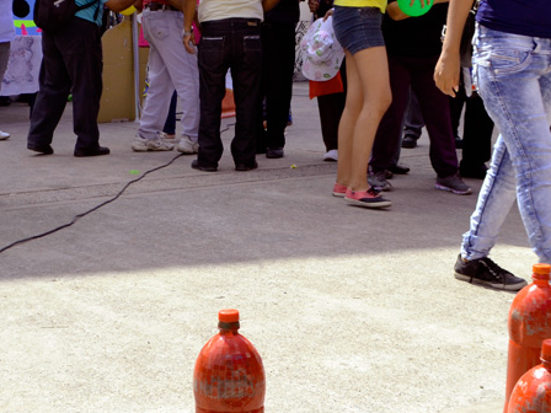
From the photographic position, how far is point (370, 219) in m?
5.94

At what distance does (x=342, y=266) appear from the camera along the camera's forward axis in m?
4.82

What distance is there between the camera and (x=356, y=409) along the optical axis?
311cm

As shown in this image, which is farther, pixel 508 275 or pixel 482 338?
pixel 508 275

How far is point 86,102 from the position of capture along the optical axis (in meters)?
8.37

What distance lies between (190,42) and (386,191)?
203cm

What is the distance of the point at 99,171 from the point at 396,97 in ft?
7.82

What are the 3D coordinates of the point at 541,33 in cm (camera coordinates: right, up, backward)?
(107, 70, -409)

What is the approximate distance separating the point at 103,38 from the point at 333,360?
27.0 ft

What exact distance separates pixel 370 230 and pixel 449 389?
7.75ft

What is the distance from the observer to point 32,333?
3.67 metres

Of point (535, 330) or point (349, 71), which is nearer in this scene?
point (535, 330)

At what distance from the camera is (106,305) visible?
407 centimetres

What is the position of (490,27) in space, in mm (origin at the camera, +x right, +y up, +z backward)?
(882, 745, -4157)

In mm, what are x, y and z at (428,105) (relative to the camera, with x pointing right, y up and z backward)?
(1053, 708, -6910)

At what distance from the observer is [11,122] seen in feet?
37.9

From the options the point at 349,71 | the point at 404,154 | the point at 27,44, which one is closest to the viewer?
the point at 349,71

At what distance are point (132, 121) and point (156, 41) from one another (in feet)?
10.1

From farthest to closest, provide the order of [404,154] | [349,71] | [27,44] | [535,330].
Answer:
[27,44]
[404,154]
[349,71]
[535,330]

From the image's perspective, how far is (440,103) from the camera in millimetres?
6905

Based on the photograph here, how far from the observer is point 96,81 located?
838cm

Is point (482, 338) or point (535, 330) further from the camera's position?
point (482, 338)

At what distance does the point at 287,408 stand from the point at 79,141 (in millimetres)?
5767
